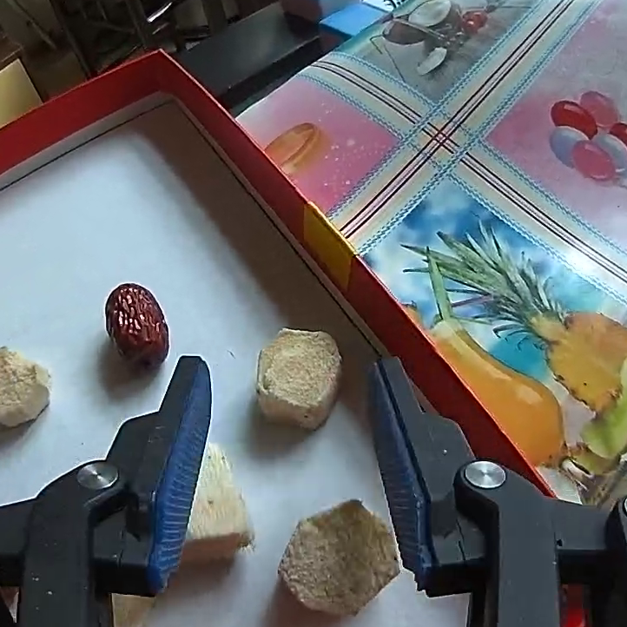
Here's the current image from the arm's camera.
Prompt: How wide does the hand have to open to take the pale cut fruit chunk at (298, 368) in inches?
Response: Close to 0.9 inches.

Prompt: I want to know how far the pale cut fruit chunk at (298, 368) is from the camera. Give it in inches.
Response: Looks like 5.6 inches.

